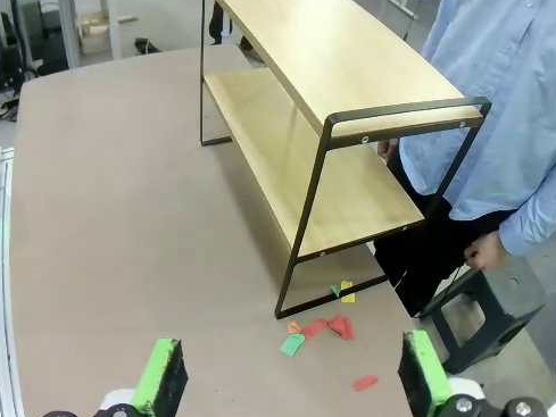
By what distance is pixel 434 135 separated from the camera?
754mm

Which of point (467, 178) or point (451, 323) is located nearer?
point (467, 178)

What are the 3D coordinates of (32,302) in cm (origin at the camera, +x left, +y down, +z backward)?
(38.1, 14.4, -54.6)

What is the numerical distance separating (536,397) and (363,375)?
4.471 ft

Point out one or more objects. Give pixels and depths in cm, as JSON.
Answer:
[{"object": "shelf", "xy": [325, 65], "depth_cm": 41.6}]

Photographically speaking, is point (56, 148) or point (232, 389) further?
point (56, 148)

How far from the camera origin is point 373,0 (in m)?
3.735

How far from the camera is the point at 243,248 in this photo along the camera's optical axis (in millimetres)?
667

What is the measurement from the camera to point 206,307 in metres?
0.589

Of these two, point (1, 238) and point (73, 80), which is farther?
point (73, 80)

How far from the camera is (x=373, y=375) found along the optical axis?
54.9 cm

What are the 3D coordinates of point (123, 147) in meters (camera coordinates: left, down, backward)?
(0.312, -0.126, -0.785)

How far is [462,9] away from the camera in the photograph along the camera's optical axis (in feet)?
2.036

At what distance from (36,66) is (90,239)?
1943 mm

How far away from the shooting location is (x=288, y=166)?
0.570 meters

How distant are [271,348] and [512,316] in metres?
0.994

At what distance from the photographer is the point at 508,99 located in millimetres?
601

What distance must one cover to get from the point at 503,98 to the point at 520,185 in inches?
6.82
